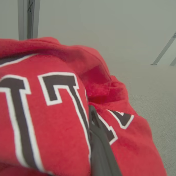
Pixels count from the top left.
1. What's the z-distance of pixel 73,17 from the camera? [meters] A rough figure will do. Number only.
0.52
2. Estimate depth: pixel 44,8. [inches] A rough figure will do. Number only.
17
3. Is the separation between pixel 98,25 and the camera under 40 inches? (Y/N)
Y
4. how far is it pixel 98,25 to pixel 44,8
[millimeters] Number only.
271
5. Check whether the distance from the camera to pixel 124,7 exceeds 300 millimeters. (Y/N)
Y
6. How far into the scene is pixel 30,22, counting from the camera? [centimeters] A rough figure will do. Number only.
45
